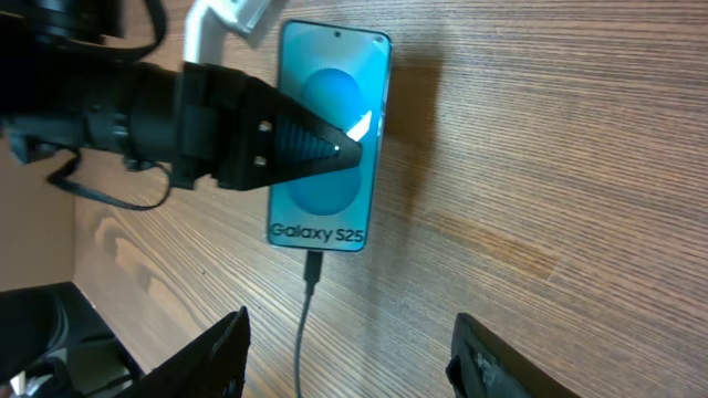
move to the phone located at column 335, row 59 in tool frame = left: 0.9 cm / up: 5.8 cm / forward: 15.1 cm
